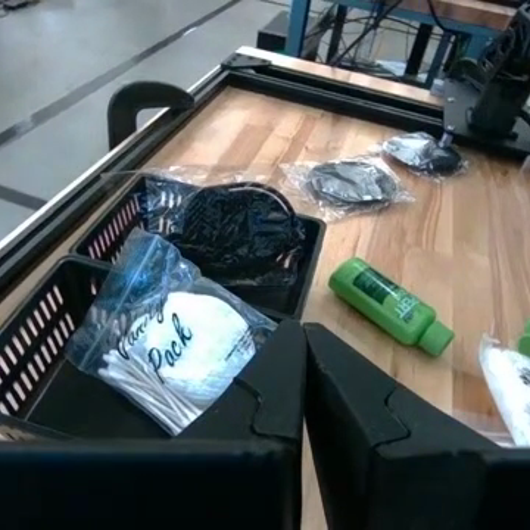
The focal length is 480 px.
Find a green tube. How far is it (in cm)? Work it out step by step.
Position in the image: (392, 308)
Edges: (336, 269), (446, 347)
Span in the image = √((446 - 336)² + (347 - 269)²) = 135 px
Physical span ≈ 10.2 cm
Depth = focal length · physical span / span in the image = 480 · 10.2 / 135 = 36.3 cm
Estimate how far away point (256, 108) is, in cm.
66.4
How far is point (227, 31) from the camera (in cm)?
401.3
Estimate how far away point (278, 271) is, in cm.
38.5
